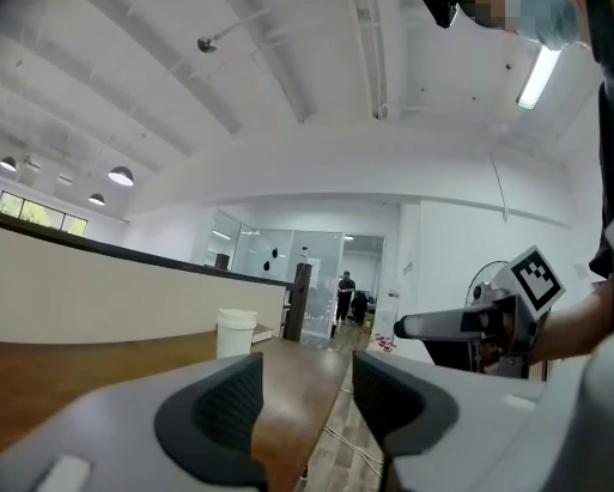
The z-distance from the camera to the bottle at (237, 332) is 345 mm.
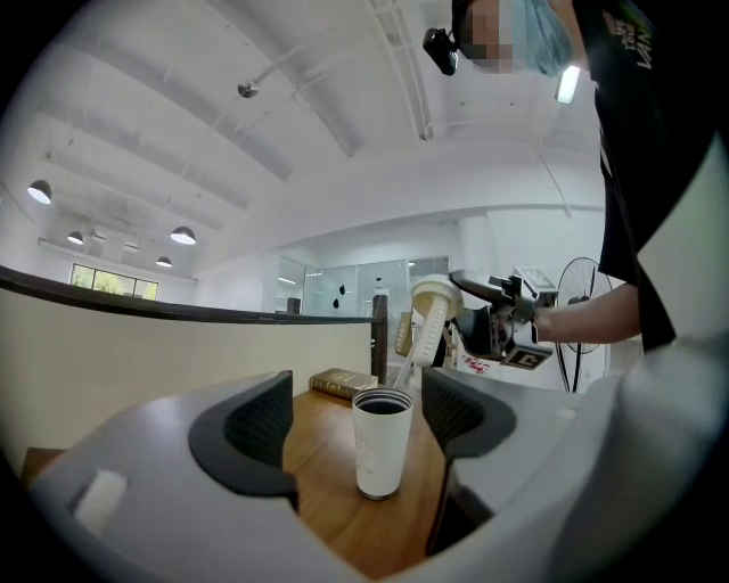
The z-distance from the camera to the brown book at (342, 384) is 563 mm.
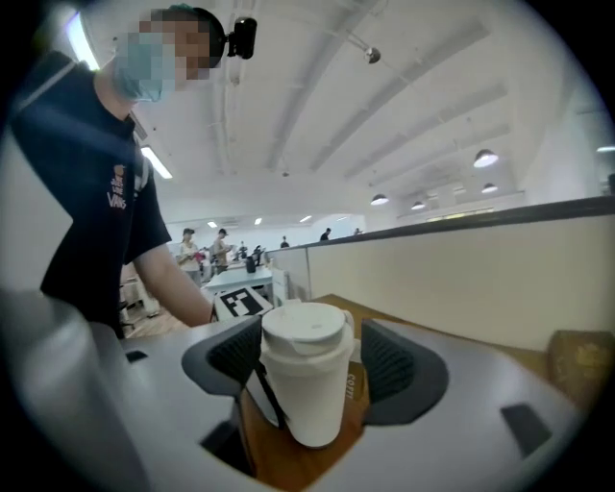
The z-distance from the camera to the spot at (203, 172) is 3507 mm.
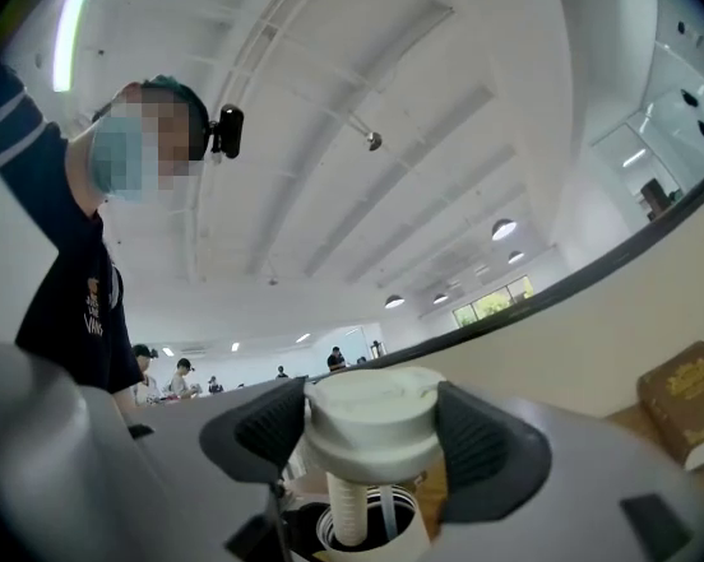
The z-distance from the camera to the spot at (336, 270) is 5410 mm.
